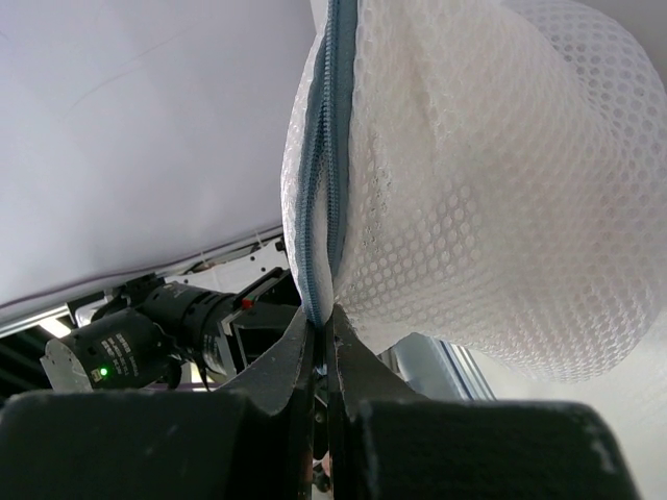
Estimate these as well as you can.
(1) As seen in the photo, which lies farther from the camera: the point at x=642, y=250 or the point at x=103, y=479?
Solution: The point at x=642, y=250.
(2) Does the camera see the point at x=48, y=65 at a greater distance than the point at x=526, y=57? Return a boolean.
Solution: True
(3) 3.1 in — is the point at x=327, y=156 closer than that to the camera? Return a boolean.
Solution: False
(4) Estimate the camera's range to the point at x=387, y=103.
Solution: 4.4 in.
